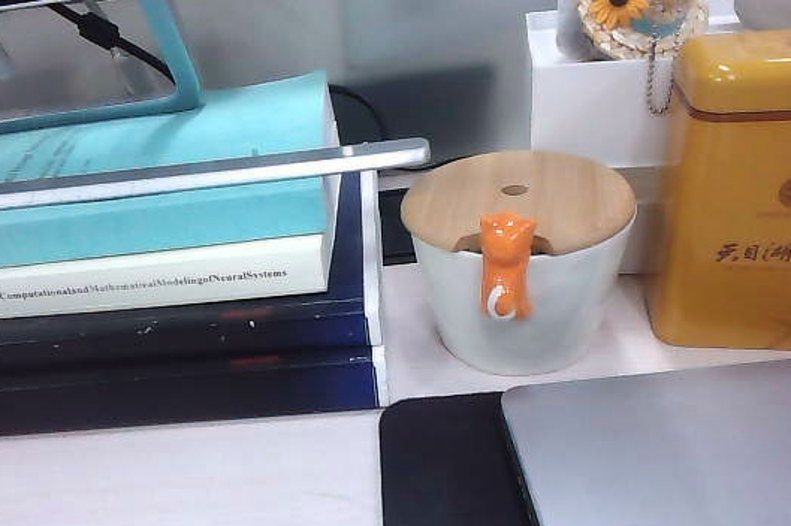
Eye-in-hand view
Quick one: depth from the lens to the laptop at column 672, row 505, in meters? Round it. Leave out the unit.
0.24
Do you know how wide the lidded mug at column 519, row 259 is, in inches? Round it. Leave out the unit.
3
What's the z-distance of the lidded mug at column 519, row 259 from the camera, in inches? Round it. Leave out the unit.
11
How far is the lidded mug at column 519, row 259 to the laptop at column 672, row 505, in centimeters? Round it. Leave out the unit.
10
